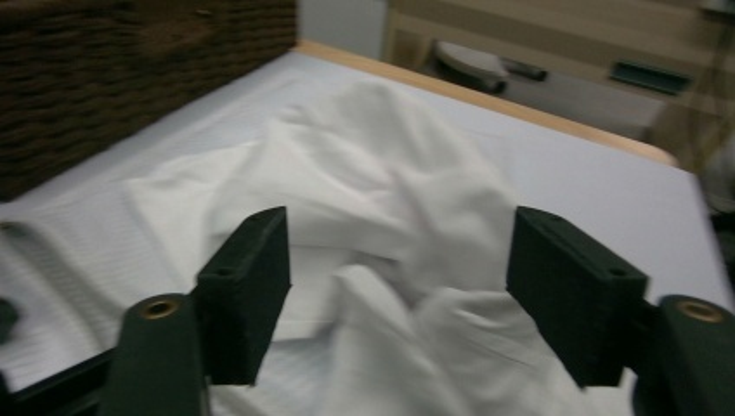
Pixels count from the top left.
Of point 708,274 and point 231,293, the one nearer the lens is point 231,293.
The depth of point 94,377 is 6.1 cm.
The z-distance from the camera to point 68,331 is 19.9 cm.
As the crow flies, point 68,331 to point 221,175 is 14.3 cm.
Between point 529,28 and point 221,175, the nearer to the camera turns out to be point 221,175.
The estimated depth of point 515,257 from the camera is 9.8 cm.
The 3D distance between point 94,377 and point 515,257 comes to 9.3 cm.
